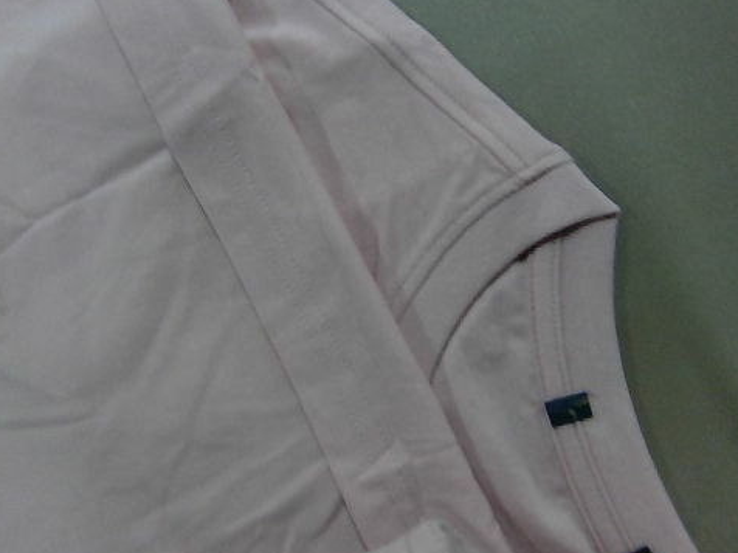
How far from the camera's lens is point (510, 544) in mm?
213

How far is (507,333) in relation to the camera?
0.218 metres

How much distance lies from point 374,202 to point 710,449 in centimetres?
12.0

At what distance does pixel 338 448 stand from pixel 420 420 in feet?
0.089

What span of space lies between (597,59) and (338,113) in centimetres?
8.1

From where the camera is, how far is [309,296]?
227 millimetres

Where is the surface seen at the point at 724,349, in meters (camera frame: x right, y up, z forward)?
(0.101, -0.021, 0.210)

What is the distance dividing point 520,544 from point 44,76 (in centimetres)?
22.0

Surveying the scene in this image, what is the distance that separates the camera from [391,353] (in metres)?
0.221

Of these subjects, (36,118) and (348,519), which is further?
(36,118)

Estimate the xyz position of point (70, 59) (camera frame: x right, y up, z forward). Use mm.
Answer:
(-105, 76, 245)

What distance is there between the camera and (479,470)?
0.215m

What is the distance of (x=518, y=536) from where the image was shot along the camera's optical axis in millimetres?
213

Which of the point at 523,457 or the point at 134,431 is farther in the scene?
the point at 134,431

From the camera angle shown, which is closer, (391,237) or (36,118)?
(391,237)

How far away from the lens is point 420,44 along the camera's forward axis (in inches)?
8.93

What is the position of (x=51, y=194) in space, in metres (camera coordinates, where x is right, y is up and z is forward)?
(-0.110, 0.029, 0.243)

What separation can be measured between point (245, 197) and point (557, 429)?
120 millimetres

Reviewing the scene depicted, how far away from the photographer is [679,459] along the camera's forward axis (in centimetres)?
20.9

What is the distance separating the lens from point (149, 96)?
0.786 ft

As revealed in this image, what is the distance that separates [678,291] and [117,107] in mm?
189
